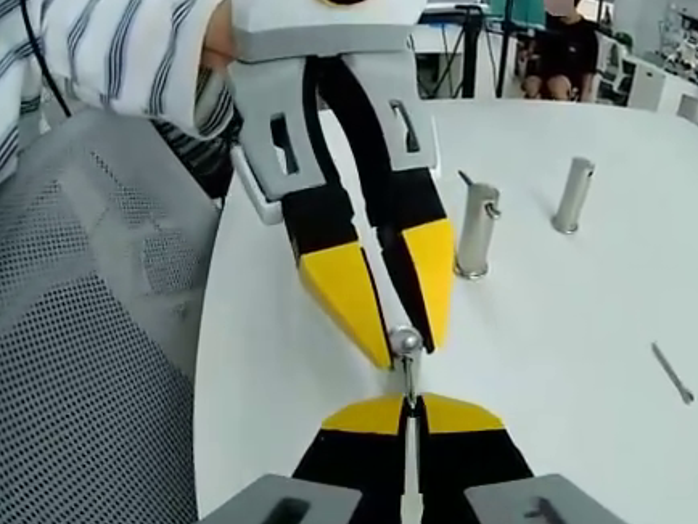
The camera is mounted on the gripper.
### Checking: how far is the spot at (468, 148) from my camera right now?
37.2 centimetres

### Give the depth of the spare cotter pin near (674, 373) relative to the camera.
13.4 centimetres

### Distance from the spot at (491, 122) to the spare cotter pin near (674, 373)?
41.3 centimetres

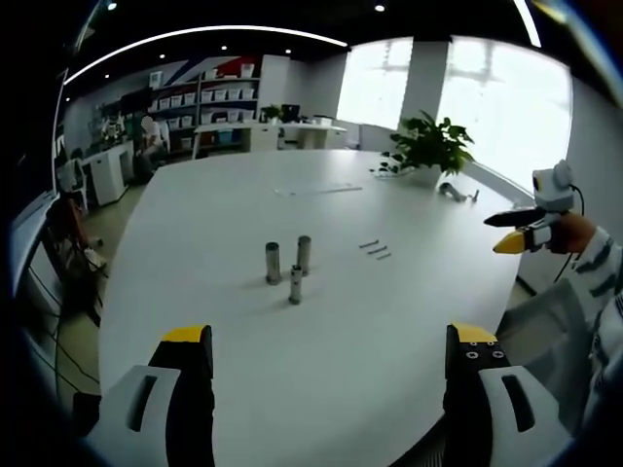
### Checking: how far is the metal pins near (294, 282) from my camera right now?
25.2 centimetres

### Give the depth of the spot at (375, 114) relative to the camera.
311.6 centimetres

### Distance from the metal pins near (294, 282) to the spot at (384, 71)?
392.1 centimetres

